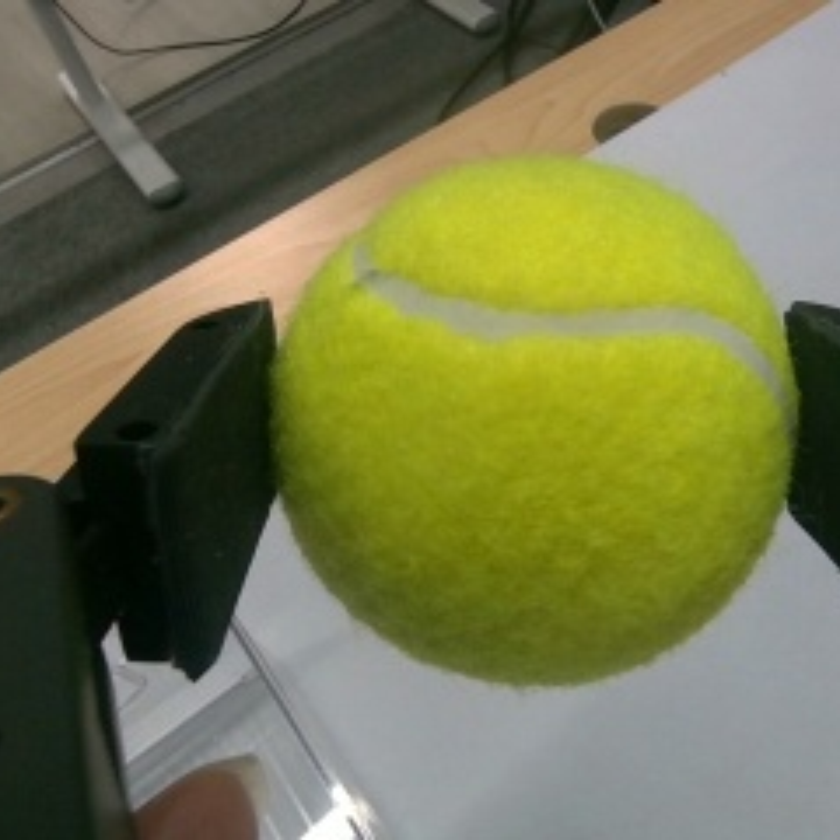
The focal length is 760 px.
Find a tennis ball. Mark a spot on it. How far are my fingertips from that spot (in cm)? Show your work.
Where the fingertips would meet: pixel (513, 387), depth ≈ 10.8 cm
Tennis ball: pixel (533, 376), depth ≈ 6.4 cm
Ahead = object depth - fingertip depth = 6.4 - 10.8 = -4.4 cm
Right of the fingertips ≈ 0.0 cm
Down from the fingertips ≈ 0.1 cm
Total distance = √(ahead² + right² + down²) = √((-4.4)² + 0.0² + 0.1²) = 4.4 cm
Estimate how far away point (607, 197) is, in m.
0.074
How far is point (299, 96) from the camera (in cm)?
164.1
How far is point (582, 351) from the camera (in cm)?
6.4
